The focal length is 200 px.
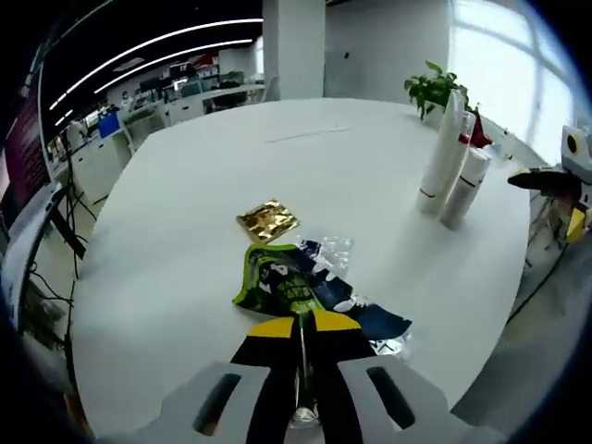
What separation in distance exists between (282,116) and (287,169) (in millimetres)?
429

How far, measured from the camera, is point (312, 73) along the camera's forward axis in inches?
92.06

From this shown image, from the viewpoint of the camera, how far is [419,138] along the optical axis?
549mm

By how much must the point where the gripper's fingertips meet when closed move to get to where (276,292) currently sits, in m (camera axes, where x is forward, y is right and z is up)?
(0.000, -0.014, 0.003)

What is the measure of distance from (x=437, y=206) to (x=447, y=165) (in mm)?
74

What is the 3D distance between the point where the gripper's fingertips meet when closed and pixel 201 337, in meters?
0.106

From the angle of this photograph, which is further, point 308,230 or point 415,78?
point 415,78

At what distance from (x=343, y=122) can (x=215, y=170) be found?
0.463 metres

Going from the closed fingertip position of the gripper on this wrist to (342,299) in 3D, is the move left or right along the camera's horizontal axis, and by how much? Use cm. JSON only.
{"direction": "right", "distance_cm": 3.3}

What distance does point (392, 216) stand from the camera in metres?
0.257

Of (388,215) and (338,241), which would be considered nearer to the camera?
(338,241)

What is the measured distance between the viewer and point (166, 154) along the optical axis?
1.496 ft

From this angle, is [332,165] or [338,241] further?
[332,165]

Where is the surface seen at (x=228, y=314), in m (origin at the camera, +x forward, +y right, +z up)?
(0.161, -0.068, -0.086)

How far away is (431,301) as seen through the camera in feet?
0.536

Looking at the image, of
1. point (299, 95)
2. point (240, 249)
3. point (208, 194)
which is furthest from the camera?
point (299, 95)

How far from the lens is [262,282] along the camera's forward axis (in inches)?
5.26

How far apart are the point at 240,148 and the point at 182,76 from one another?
4948mm

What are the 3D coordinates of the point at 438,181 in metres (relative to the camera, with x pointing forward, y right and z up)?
(0.223, 0.196, 0.057)

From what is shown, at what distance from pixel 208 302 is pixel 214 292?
12 millimetres

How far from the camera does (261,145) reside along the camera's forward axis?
0.434 m

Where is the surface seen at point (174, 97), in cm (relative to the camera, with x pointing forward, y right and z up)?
(303.4, -280.1, 277.4)

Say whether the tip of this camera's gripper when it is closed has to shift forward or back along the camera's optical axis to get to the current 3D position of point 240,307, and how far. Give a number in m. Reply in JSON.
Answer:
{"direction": "forward", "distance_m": 0.042}

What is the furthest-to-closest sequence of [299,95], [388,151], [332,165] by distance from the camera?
1. [299,95]
2. [388,151]
3. [332,165]

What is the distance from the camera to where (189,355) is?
0.413 ft

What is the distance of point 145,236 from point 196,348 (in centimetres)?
19.3

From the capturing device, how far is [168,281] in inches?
7.10
